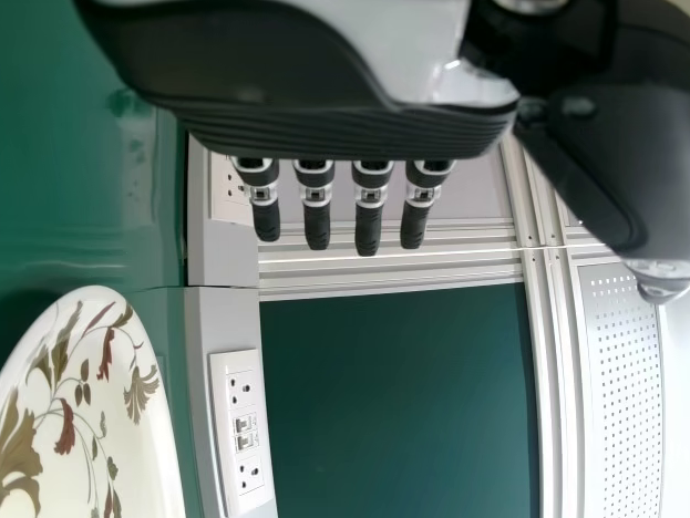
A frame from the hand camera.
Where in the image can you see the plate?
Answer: (84, 426)
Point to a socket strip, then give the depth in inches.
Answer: (243, 431), 16 inches
